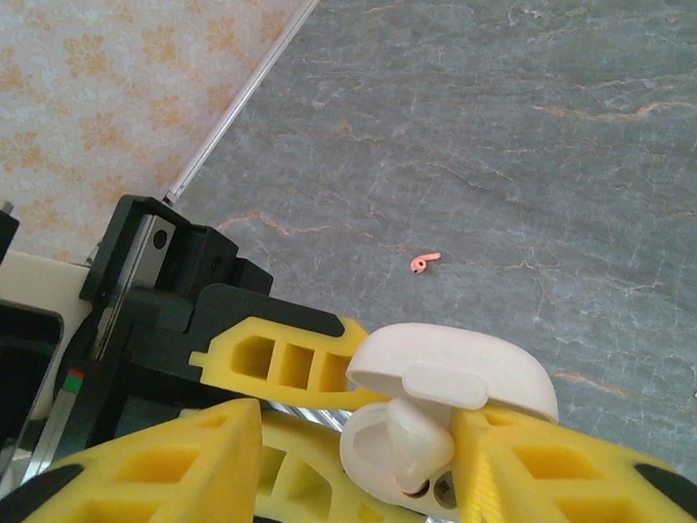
- Distance, the white earbud at (x=399, y=441) to the salmon-pink earbud at (x=424, y=262)?
- 13.8 inches.
- From the camera's point of view, which is nearer: the salmon-pink earbud at (x=424, y=262) or the white earbud at (x=399, y=441)?
- The white earbud.
- dist pixel (x=480, y=168) to the white charging case at (x=453, y=376)?
- 15.5 inches.
- Who is nearer to the camera, pixel (x=480, y=168) or the white charging case at (x=453, y=376)?
- The white charging case at (x=453, y=376).
- Tell me how far into the scene pixel (x=242, y=471) sits, measured from the camera.
- 3.1 inches.
- Nearer to camera: pixel (x=673, y=259), or pixel (x=370, y=355)?
- Pixel (x=370, y=355).
